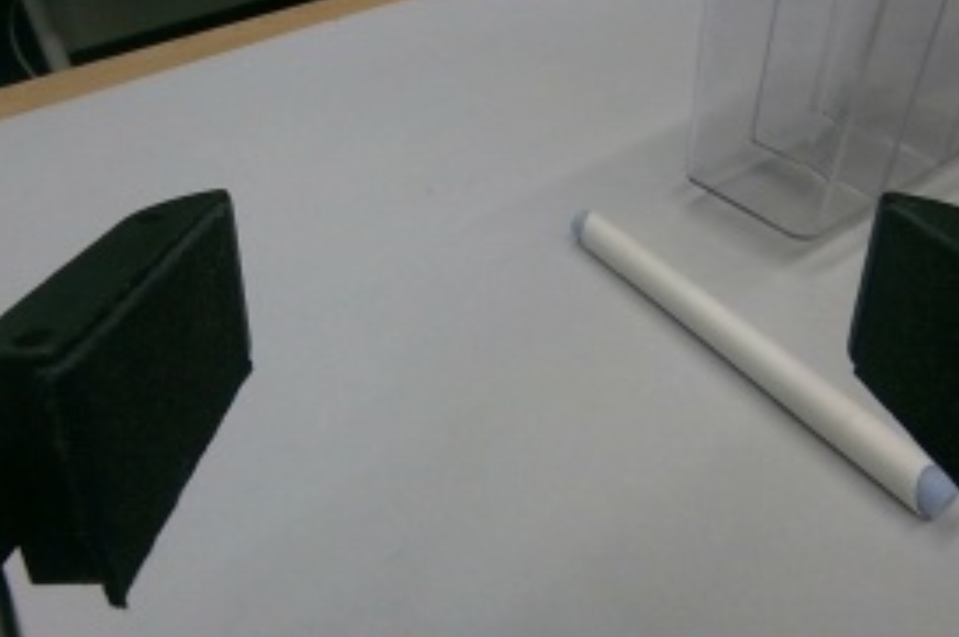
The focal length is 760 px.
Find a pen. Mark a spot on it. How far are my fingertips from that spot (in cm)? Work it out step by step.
Where the fingertips would meet: at (565, 279), depth: about 11.2 cm
Pen: at (757, 358), depth: about 22.2 cm
Forward = object depth - fingertip depth = 22.2 - 11.2 = 11.0 cm
Right of the fingertips: about 6.6 cm
Down from the fingertips: about 2.5 cm
Straight-line distance = sqrt(forward^2 + right^2 + down^2) = sqrt(11.0^2 + 6.6^2 + 2.5^2) = 13.1 cm
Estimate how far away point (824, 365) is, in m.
0.232
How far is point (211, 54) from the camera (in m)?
0.503
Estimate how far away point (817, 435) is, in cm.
21.1
